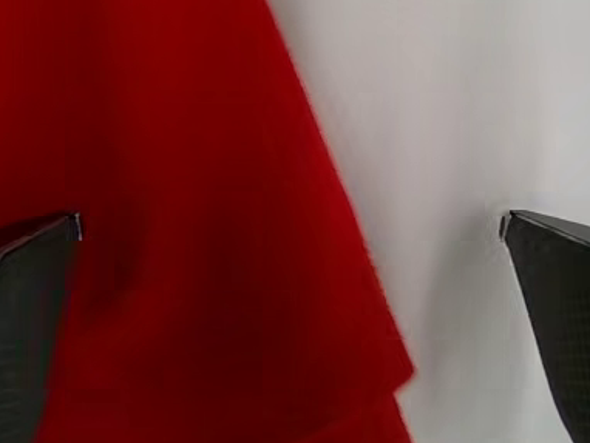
Looking through the camera, the point at <470, 414> is about 107 mm away.
From the viewpoint of this photo, the point at <84, 263> is 94 mm away.
The Euclidean distance from the point at <351, 47> to the point at <315, 224> measures 32 mm.
